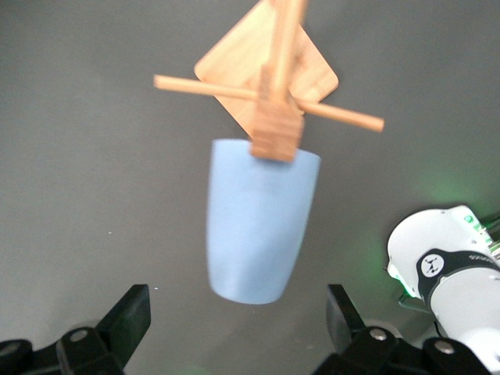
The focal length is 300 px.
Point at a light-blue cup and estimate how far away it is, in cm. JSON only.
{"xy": [259, 197], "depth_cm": 18.2}
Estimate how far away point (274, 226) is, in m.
0.188
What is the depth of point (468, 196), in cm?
53.1
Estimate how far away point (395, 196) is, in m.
0.537
